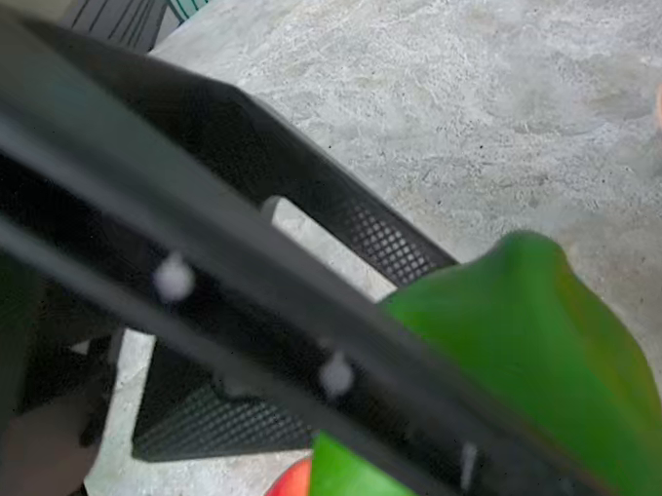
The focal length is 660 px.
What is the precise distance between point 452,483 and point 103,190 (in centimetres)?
3.6

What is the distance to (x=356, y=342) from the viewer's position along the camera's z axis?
0.185ft

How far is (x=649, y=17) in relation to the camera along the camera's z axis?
328 millimetres

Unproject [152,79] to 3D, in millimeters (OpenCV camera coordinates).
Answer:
(-26, -25, 110)

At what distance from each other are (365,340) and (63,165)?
2.5 centimetres

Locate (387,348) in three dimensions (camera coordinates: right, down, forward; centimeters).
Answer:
(0.5, 0.8, 5.6)

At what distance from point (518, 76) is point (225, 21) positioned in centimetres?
25.7

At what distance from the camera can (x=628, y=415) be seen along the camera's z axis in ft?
0.24

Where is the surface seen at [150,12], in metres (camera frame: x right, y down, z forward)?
(-0.141, -0.185, 0.593)

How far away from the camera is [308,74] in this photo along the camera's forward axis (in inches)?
17.58

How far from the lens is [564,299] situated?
7.9 centimetres

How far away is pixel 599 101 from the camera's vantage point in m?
0.32

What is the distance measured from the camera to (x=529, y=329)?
7.5 cm

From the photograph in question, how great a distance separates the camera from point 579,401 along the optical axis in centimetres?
7.1

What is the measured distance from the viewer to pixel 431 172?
0.35 m
